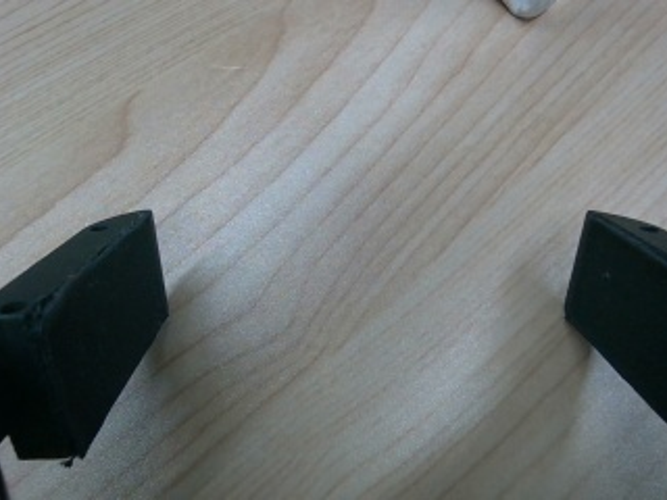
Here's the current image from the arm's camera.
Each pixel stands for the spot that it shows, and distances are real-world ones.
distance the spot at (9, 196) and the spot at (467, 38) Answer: It comes to 12.6 cm.
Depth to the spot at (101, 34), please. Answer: 12.7 cm or so.
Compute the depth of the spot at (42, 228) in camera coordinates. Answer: 10.4 cm.
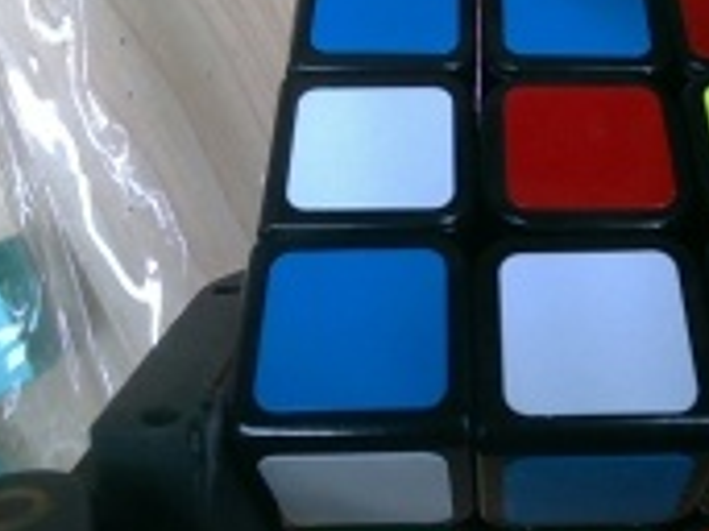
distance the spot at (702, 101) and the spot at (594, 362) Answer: It comes to 3.0 cm.
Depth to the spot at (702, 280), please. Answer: 7.2 cm or so.
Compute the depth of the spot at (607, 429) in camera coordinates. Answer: 6.6 cm.
